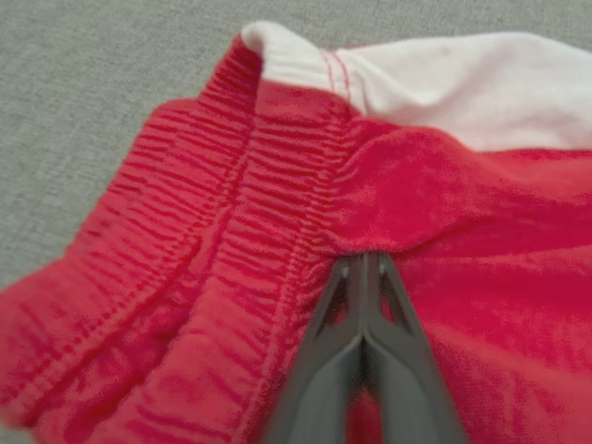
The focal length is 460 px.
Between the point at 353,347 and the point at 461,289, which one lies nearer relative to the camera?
the point at 353,347

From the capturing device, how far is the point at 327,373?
0.235 ft

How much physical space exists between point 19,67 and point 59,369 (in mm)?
115

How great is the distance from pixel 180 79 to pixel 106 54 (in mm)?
31

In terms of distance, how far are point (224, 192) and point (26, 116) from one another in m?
0.079

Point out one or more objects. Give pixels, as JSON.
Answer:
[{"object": "red cloth", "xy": [590, 269]}]

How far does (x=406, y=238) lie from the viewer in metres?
0.109

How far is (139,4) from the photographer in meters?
0.184

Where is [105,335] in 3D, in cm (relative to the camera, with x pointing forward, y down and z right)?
(10.4, 2.5, -4.1)

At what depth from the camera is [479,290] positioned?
10.6 cm

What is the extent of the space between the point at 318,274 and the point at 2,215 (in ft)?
0.286

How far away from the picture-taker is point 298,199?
0.361 feet

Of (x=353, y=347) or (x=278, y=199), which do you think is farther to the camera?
(x=278, y=199)

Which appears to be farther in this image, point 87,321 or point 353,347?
point 87,321

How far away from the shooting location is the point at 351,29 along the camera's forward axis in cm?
17.1

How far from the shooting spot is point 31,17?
0.600 feet

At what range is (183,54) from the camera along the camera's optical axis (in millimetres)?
165

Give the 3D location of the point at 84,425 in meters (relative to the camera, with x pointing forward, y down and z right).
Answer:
(0.097, 0.041, -0.042)
